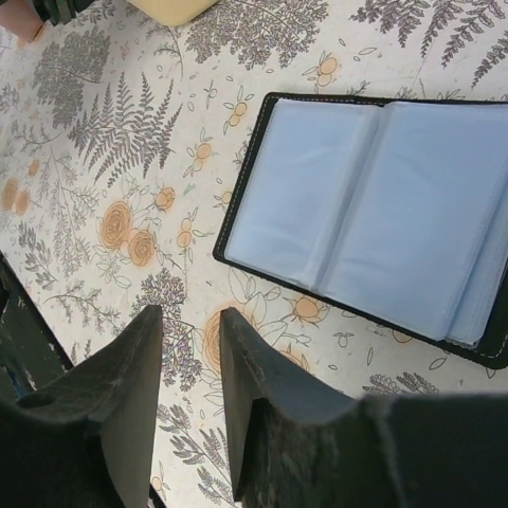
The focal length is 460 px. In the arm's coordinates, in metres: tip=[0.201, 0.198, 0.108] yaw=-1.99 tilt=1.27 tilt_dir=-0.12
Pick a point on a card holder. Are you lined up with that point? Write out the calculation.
Card holder: at (383, 219)
Spot straight below the gripper: (338, 338)
Error right in the picture ≈ 0.032 m
Error up in the picture ≈ 0.050 m
Picture right, in the arm's axes = (cos(yaw), sin(yaw)) = (cos(-1.99), sin(-1.99)) = (-0.407, -0.913)
Picture up, in the arm's axes = (-sin(yaw), cos(yaw)) = (0.913, -0.407)
Move = error right × picture right + error up × picture up = 0.032 × (-0.407, -0.913) + 0.050 × (0.913, -0.407) = (0.033, -0.050) m
New position = tip + move = (0.201, 0.198) + (0.033, -0.050) = (0.234, 0.148) m
Length of the move = √(0.033² + (-0.050)²) = 0.060 m
Lined up (within 0.02 m)? 0.060 ≥ 0.02, so no
